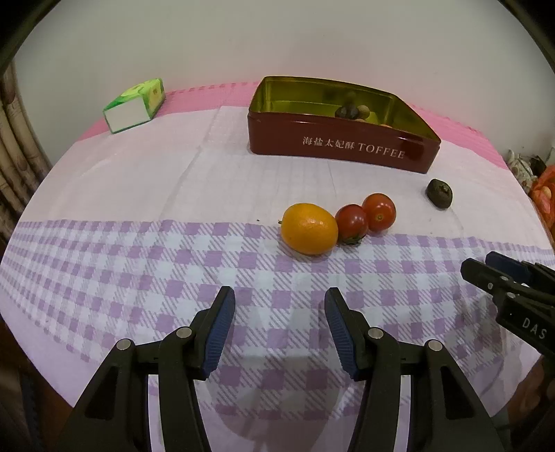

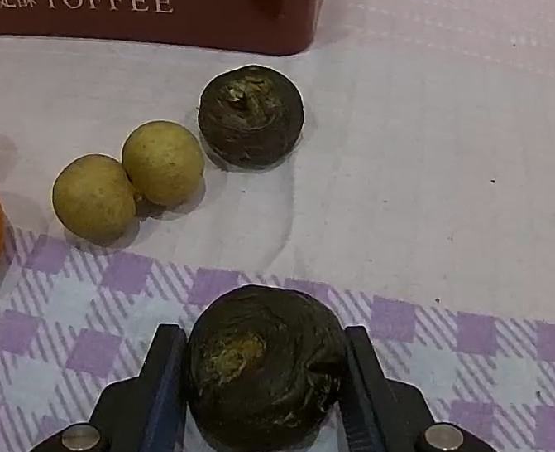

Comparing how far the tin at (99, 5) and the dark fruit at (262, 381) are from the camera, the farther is the tin.
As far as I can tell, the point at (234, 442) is 10 cm from the camera.
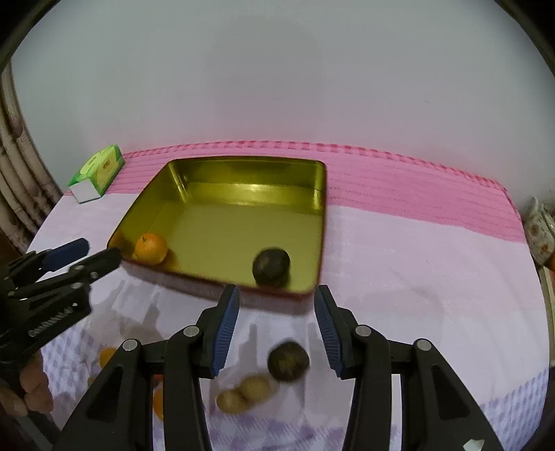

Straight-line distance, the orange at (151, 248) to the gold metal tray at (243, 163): 16 cm.
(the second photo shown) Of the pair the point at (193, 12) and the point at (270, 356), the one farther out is the point at (193, 12).
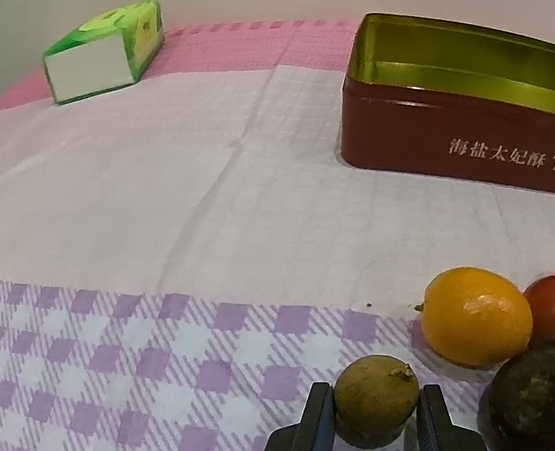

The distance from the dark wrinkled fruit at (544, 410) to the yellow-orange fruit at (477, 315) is 4 cm.
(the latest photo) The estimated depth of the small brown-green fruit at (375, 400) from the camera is 10 cm.
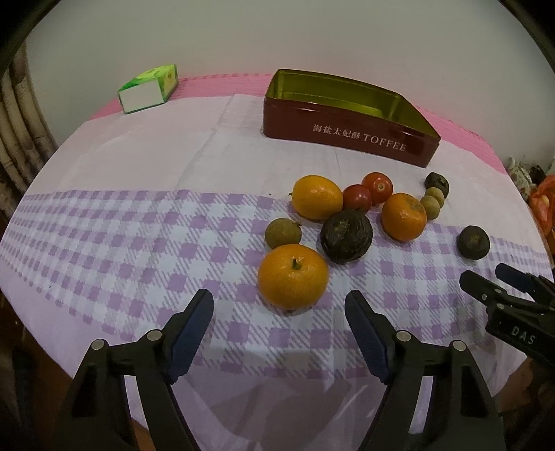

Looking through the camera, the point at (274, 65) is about 38 cm away.
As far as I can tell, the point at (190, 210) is 17 cm from the camera.
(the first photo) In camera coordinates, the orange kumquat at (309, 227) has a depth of 14 cm.
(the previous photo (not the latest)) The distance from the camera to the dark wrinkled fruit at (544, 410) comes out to 9 cm.
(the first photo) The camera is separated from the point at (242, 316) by 13 cm.
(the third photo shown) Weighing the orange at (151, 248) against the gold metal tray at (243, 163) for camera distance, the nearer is the orange.
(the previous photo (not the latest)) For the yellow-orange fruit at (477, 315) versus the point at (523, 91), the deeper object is the point at (523, 91).
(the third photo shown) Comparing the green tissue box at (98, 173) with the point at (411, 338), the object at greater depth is the green tissue box at (98, 173).
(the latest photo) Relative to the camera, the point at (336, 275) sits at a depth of 14 cm.
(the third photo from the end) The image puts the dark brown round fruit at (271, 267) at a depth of 19 cm.
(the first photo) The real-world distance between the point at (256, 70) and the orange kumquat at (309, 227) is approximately 44 cm.
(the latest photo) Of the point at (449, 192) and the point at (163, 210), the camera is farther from the point at (449, 192).
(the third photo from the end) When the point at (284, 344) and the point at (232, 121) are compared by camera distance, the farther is the point at (232, 121).
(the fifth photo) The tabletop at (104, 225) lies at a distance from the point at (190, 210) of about 10 cm.
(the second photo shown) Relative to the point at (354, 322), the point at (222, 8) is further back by 5 cm.
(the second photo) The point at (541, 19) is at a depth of 23 cm.
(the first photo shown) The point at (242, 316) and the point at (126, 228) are 14 cm apart.
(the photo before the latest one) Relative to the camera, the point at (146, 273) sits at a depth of 18 cm.
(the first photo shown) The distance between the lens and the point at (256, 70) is 37 cm.
